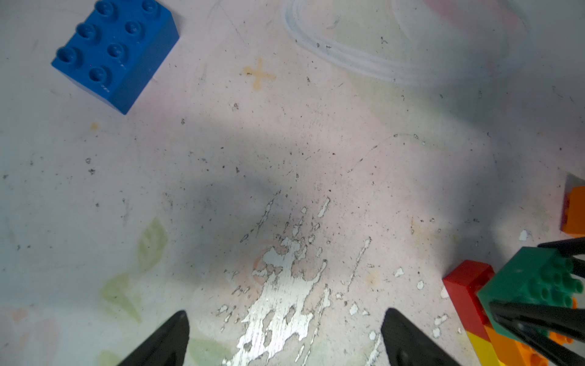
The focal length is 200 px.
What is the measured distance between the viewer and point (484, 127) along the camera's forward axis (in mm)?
198

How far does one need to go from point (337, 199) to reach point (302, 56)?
11.0 cm

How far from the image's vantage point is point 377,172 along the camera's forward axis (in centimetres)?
17.1

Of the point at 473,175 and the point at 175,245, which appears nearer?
the point at 175,245

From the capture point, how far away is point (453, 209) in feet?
0.605

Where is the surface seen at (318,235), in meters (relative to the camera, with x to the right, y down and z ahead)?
(0.025, 0.028, 0.157)

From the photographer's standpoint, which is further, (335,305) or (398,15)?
(398,15)

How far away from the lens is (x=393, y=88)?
0.179m

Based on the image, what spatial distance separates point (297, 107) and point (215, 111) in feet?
0.201

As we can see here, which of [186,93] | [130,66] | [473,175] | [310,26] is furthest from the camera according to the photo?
[473,175]

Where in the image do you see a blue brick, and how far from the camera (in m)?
[113,50], 0.118 m

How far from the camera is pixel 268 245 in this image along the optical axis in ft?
0.488

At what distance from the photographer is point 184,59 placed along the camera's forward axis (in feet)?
0.477

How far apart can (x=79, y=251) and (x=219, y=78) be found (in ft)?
0.452

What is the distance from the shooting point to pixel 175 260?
0.136 meters

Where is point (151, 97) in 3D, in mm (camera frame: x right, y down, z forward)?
(-91, -62, 139)

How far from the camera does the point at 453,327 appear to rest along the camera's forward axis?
0.176m

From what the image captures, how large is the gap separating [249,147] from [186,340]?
11.2 cm

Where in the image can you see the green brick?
(532,285)
